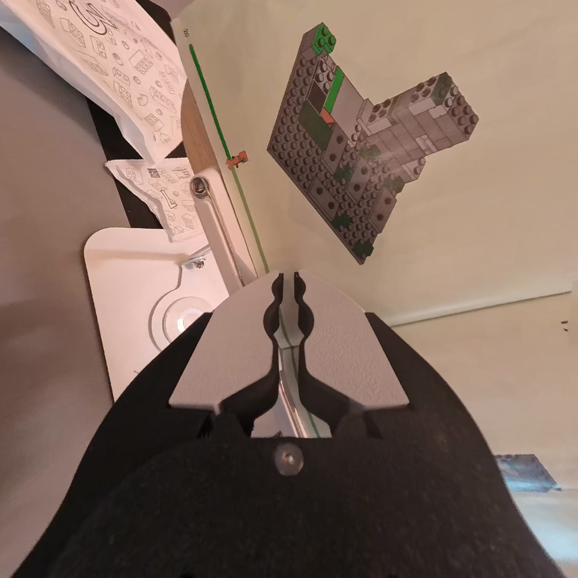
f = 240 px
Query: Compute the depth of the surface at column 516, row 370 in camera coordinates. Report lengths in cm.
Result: roughly 12.3 centimeters
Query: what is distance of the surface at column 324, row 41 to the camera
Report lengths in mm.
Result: roughly 115 millimeters
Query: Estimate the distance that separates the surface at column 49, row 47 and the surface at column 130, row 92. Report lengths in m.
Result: roughly 0.064 meters
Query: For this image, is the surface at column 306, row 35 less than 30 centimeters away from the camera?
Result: yes
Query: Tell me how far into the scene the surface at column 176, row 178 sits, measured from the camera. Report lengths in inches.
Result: roughly 11.8 inches
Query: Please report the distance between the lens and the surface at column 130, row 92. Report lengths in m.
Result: roughly 0.253 meters
